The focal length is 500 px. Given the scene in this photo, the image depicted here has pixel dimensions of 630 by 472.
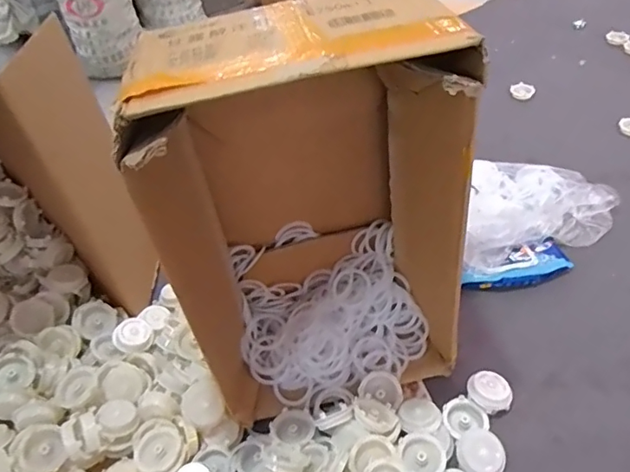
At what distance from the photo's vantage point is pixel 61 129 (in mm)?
750

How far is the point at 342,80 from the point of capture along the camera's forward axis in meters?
0.584

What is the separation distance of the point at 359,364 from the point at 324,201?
0.805 ft

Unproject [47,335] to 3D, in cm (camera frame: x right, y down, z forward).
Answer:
(-40.5, 15.0, 77.3)

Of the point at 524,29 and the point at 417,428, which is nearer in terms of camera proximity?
the point at 417,428

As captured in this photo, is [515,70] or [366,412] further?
[515,70]

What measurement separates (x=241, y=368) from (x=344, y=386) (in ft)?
0.487

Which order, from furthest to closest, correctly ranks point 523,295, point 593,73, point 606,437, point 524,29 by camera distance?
point 524,29 → point 593,73 → point 523,295 → point 606,437

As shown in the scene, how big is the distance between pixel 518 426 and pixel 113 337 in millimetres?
599

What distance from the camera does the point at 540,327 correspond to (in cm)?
77.2

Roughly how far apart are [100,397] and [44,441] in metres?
0.080

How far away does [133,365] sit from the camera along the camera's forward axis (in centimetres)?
75.6

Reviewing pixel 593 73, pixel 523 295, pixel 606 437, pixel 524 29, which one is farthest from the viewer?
pixel 524 29

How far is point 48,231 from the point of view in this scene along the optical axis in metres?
0.868

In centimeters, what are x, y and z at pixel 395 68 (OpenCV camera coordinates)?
(8.7, -18.1, 52.8)

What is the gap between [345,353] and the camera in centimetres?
72.3

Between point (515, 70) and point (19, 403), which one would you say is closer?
point (19, 403)

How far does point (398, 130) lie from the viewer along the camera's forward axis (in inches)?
23.08

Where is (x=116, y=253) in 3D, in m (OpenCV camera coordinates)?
(-0.378, 0.032, 0.963)

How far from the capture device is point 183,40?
19.00 inches

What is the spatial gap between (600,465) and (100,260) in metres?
0.857

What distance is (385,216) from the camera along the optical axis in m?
0.738

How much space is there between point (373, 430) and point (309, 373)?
0.404 feet
